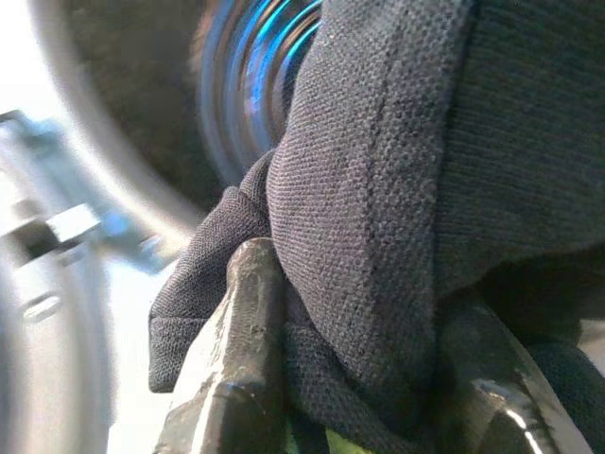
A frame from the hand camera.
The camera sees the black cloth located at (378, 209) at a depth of 0.055 metres.
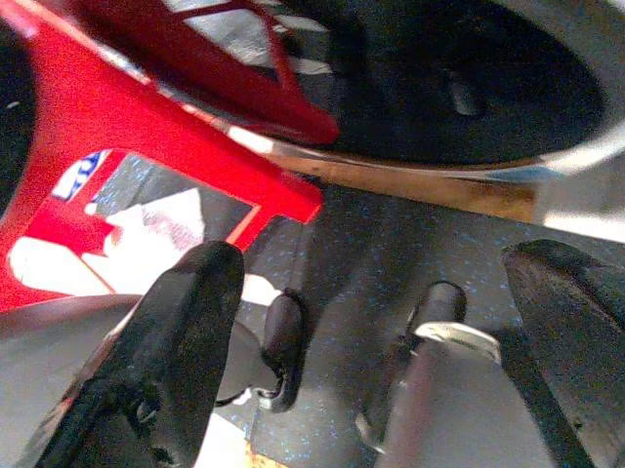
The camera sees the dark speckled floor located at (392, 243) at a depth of 0.641 metres.
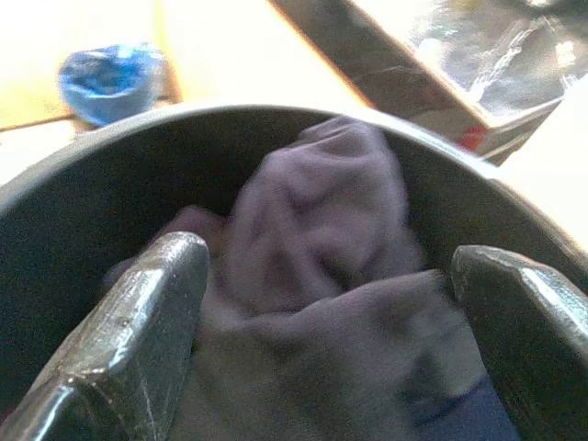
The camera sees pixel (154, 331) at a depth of 0.065 metres.
